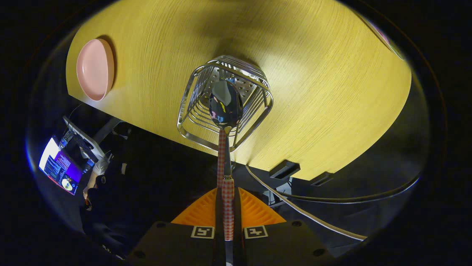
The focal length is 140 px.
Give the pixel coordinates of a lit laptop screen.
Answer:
(59, 166)

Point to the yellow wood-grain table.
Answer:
[314,84]

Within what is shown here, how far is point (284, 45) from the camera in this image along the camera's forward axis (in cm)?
14.3

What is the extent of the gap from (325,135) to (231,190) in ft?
0.787

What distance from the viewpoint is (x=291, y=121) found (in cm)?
24.0

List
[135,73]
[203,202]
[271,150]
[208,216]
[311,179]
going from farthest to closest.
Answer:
[311,179], [271,150], [135,73], [203,202], [208,216]

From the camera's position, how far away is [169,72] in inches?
7.75

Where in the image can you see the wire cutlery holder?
(196,119)

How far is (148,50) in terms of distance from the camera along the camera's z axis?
161 millimetres

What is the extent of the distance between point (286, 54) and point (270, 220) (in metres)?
0.215

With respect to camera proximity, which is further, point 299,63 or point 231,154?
point 231,154

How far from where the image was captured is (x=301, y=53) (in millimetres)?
146

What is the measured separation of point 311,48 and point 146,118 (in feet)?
1.226

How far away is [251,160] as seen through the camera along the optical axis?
34.1 centimetres

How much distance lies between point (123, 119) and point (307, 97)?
46.4 centimetres

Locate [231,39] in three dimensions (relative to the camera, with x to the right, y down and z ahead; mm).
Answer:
(-4, -149, 148)

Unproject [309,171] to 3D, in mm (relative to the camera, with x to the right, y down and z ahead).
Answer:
(213, 125, 346)

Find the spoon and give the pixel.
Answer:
(226,105)

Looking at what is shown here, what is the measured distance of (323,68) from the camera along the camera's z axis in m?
0.154

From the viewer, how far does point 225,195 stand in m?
0.115

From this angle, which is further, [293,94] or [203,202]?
[293,94]
